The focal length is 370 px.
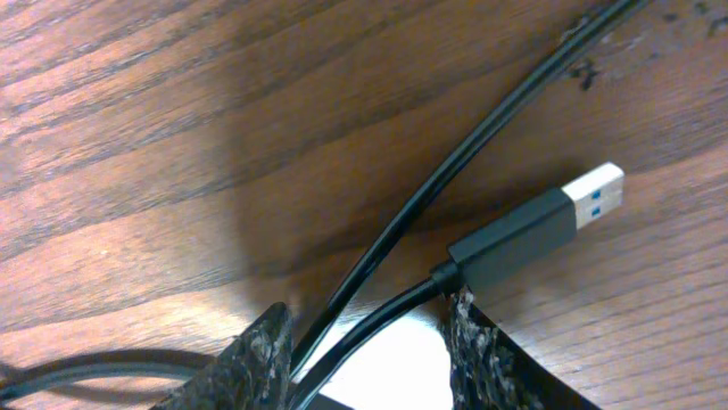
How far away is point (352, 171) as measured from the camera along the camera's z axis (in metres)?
0.09

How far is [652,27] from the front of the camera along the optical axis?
0.08m

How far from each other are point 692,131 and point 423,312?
0.07 meters

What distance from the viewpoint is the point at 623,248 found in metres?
0.09

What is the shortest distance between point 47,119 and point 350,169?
8.0cm

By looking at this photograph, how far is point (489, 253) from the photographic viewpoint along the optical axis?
86 mm

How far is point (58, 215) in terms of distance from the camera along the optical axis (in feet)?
0.33

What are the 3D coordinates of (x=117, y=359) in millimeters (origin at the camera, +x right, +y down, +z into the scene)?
(-73, 47, 110)

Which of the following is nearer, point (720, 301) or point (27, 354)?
point (720, 301)

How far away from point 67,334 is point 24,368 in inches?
0.81

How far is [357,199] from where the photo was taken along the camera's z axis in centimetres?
9.2

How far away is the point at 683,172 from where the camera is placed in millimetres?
85

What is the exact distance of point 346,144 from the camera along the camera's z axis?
0.09 meters

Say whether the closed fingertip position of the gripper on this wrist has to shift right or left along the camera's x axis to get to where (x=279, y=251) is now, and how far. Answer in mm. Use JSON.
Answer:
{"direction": "left", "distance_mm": 21}

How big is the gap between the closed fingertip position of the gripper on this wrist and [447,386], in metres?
0.03

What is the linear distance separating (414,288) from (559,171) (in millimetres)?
45

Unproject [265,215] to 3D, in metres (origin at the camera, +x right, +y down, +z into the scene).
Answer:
(-0.025, 0.003, 0.095)

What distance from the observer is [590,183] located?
8.3 centimetres

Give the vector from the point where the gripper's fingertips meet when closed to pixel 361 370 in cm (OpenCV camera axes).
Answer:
(0.0, 1.2, 0.9)

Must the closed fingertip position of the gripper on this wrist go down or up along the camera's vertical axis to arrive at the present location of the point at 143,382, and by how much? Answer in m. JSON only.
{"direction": "down", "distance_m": 0.019}

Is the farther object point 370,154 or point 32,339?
point 32,339

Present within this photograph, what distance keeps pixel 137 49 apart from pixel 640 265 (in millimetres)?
134

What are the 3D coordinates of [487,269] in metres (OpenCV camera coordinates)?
(0.030, 0.016, 0.088)

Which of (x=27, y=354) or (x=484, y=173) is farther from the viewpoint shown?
(x=27, y=354)

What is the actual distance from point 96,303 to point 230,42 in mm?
83
